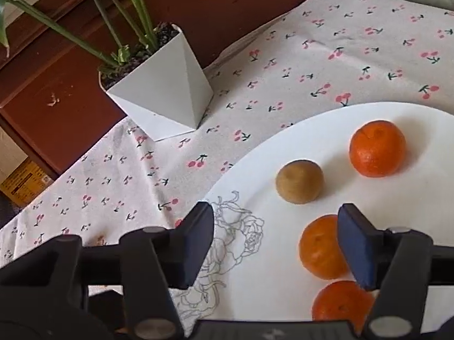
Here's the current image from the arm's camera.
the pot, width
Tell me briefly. Width-wise, the pot comes in at 8.1 cm.
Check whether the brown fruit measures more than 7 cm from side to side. no
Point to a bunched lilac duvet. I don't see the bunched lilac duvet anywhere in the frame.
